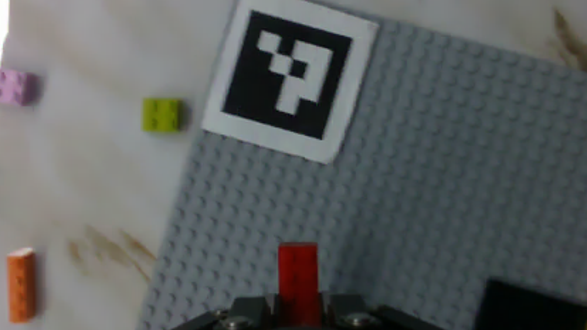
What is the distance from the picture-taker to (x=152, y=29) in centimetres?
29.5

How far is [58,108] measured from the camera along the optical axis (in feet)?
0.982

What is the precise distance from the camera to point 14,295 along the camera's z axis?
0.971 ft

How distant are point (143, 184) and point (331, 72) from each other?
101 mm

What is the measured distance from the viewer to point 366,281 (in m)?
0.300

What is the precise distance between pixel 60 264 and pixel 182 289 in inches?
2.28

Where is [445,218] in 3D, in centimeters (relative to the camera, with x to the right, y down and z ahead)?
(7.1, 2.5, 29.7)

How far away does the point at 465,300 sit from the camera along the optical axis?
0.298 meters

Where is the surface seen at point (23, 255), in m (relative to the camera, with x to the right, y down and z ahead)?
(-0.122, 0.041, 0.297)

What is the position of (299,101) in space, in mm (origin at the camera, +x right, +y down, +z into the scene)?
(3, -29, 294)

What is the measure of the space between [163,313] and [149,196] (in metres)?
0.055

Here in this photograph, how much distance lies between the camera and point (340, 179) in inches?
11.71

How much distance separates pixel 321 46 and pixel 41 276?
0.168m

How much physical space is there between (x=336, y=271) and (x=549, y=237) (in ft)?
0.325

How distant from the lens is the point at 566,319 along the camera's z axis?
0.292m

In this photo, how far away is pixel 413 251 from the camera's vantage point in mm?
298

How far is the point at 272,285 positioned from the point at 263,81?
0.310 ft

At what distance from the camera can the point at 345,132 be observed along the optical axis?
29.5 centimetres
